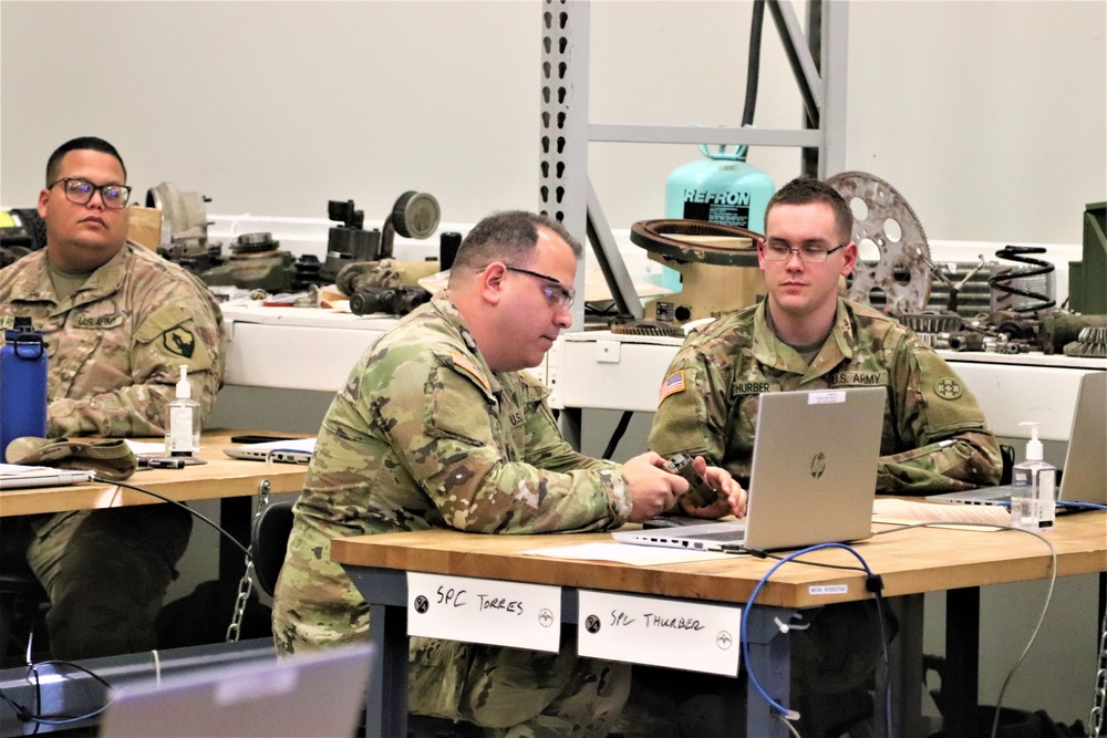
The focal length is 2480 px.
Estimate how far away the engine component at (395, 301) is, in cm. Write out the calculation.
Edges: (349, 302), (430, 299)
Actual size ~ 24.0 cm
Size in pixels = sqrt((430 - 349)**2 + (302 - 299)**2) = 81 px
Depth = focal length * actual size / size in pixels = 2480 * 24.0 / 81 = 734.8 cm
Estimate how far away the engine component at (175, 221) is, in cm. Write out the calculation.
Edges: (169, 182), (169, 249)
Actual size ~ 23.1 cm
Size in pixels = 249 - 182 = 67 px
Depth = focal length * actual size / size in pixels = 2480 * 23.1 / 67 = 855.0 cm
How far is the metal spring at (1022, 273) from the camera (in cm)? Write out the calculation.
Edges: (1021, 245), (1022, 313)
Actual size ~ 19.2 cm
Size in pixels = sqrt((1022 - 1021)**2 + (313 - 245)**2) = 68 px
Depth = focal length * actual size / size in pixels = 2480 * 19.2 / 68 = 700.2 cm
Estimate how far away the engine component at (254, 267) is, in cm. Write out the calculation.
Edges: (200, 275), (292, 286)
Actual size ~ 31.5 cm
Size in pixels = sqrt((292 - 200)**2 + (286 - 275)**2) = 93 px
Depth = focal length * actual size / size in pixels = 2480 * 31.5 / 93 = 840.0 cm
